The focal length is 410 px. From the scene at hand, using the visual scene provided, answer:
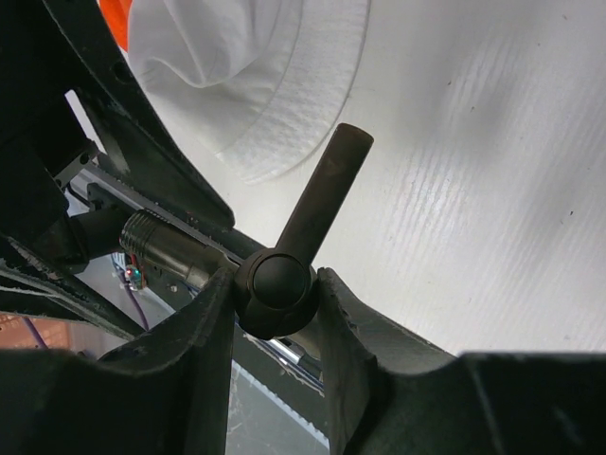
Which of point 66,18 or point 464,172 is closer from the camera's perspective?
point 66,18

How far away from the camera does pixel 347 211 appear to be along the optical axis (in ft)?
1.043

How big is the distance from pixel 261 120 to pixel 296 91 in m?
0.034

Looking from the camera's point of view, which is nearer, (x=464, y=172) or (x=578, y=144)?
(x=578, y=144)

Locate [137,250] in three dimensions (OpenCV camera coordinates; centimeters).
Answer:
(-7.1, 1.0, 17.2)

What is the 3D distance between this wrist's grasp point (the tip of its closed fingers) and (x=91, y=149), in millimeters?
130

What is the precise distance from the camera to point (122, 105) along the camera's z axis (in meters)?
0.161

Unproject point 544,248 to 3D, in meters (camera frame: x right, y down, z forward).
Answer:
(0.136, 0.012, 0.237)

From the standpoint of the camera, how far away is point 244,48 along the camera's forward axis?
281 millimetres

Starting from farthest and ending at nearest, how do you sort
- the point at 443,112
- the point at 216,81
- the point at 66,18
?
the point at 216,81 → the point at 443,112 → the point at 66,18

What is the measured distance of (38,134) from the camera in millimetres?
183

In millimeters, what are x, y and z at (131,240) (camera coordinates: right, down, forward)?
(-73, 5, 171)

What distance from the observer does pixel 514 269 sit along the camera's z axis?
0.821 feet

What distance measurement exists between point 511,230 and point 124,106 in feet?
0.714

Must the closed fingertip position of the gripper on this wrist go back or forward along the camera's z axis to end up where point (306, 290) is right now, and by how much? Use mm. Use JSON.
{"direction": "back", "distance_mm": 24}

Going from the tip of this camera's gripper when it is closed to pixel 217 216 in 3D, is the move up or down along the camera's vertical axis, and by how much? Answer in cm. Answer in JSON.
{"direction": "up", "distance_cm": 2.2}

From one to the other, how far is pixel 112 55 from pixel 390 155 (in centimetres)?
18.5

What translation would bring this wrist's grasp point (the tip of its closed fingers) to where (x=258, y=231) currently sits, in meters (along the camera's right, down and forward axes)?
(-0.033, -0.013, 0.240)

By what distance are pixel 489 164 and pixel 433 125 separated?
0.041 metres

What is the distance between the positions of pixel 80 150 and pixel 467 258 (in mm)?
236

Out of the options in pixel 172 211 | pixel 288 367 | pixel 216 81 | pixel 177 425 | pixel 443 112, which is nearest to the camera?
pixel 177 425

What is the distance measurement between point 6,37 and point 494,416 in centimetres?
18.2

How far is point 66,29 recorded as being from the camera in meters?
0.143

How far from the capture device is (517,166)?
9.25 inches

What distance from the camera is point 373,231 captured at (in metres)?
0.307

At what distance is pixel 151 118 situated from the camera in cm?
16.9

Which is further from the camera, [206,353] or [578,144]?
[578,144]
